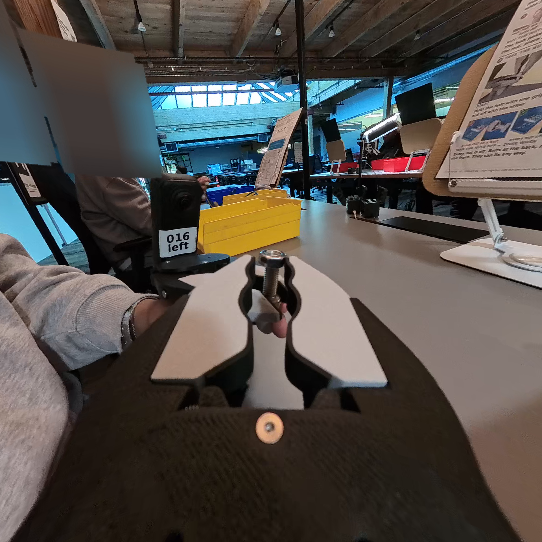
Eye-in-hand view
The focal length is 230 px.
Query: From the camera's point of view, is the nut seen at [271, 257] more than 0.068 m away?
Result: Yes.
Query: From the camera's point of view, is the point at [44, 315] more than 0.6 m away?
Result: No.
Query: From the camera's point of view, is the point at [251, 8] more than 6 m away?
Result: No.
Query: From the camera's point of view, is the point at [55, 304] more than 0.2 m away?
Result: Yes.
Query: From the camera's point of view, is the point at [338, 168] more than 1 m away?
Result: Yes.
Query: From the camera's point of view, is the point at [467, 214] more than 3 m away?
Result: No.
